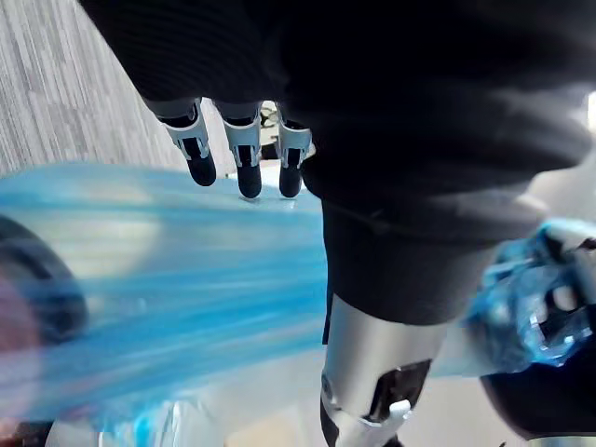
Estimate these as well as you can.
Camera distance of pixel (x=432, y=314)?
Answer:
It's 7.0 cm away.
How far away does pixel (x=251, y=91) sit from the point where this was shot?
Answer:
Somewhere near 7.9 cm.
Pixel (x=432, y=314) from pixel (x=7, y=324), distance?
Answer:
Roughly 21.6 cm in a straight line.
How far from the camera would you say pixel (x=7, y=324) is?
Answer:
Close to 15.4 cm.
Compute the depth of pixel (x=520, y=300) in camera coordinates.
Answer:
The camera is 14.4 cm from pixel (x=520, y=300).
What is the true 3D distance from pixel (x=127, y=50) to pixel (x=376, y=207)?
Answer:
Looks like 7.3 cm.
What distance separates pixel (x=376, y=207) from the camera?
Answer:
Estimated at 6.0 cm.
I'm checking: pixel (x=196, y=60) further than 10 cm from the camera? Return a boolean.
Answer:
False
